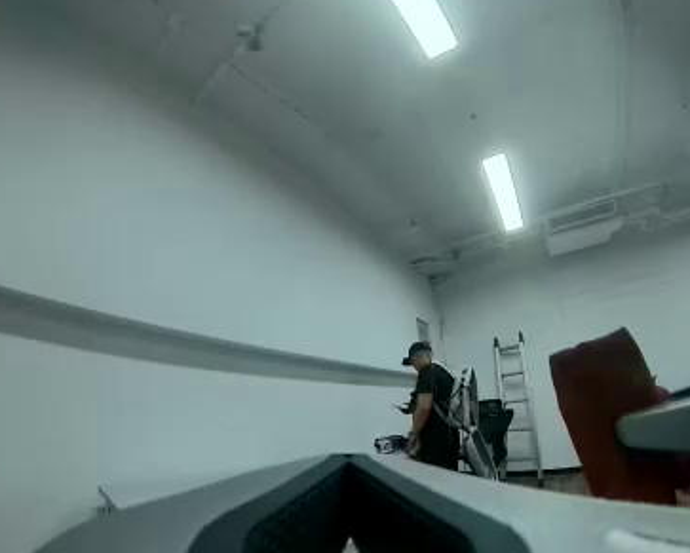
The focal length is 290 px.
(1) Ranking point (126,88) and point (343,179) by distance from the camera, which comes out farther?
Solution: point (343,179)
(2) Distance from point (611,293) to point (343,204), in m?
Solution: 3.67 m
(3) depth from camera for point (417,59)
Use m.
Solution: 1.84 m
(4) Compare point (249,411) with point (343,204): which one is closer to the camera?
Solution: point (249,411)
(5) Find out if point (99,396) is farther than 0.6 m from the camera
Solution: yes
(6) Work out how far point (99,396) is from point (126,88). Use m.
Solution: 1.67 m
